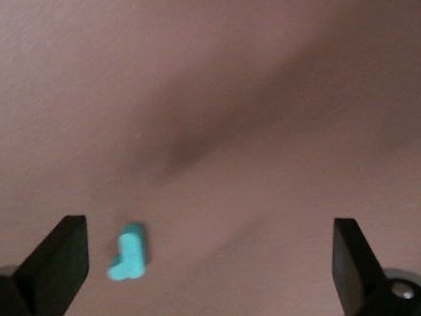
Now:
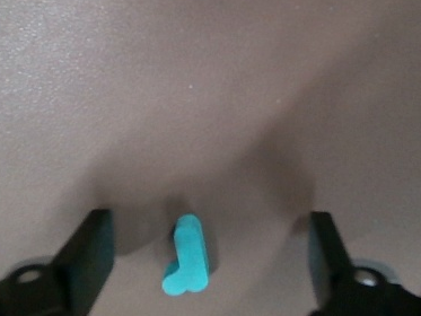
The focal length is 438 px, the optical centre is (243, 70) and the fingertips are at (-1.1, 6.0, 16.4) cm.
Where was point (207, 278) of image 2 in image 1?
[144, 268]
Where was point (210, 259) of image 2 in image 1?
[148, 254]
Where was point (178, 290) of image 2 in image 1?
[120, 277]
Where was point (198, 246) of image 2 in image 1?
[137, 247]
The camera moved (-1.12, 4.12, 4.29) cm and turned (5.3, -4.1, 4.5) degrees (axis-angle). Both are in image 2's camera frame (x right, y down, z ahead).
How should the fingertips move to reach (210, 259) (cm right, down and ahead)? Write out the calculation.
Match in image 1: (148, 254)
Lens distortion: small
Without the rotation = (148, 254) rotated by (-5.3, 4.1, -4.5) degrees = (194, 307)
Disparity in y = 307 − 259 = 48 px
Pixels from centre = 307 − 70 = 237 px
Depth = (focal length × move down − pixels from centre × move ahead) ÷ disparity = (438 × 4.12 − 237 × 4.29) ÷ 48 = (1804.56 − 1016.73) ÷ 48 = 787.83 ÷ 48 = 16.4 cm
Right of the camera = (x − centre x) × depth ÷ focal length = (210 − 243) × 16.4 ÷ 438 = -1.2 cm
Down from the camera = (y − centre y) × depth ÷ focal length = (259 − 70) × 16.4 ÷ 438 = 7.1 cm
From the fingertips = (right, down, depth) − fingertips = (-1.2, 7.1, 16.4) − (-1.1, 6.0, 16.4) = (-0.1, 1.1, 0.0) cm
Between the fingers? maybe
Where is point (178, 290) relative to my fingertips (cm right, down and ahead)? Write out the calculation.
Match in image 1: (120, 277)
Lens distortion: small
Without the rotation = (120, 277) rotated by (-5.3, 4.1, -4.5) degrees = (167, 333)
Disparity in y = 333 − 290 = 43 px
Pixels from centre = 333 − 70 = 263 px
Depth = (focal length × move down − pixels from centre × move ahead) ÷ disparity = (438 × 4.12 − 263 × 4.29) ÷ 43 = (1804.56 − 1128.27) ÷ 43 = 676.29 ÷ 43 = 15.7 cm
Right of the camera = (x − centre x) × depth ÷ focal length = (178 − 243) × 15.7 ÷ 438 = -2.3 cm
Down from the camera = (y − centre y) × depth ÷ focal length = (290 − 70) × 15.7 ÷ 438 = 7.9 cm
From the fingertips = (right, down, depth) − fingertips = (-2.3, 7.9, 15.7) − (-1.1, 6.0, 16.4) = (-1.2, 1.9, -0.7) cm
Between the fingers? no
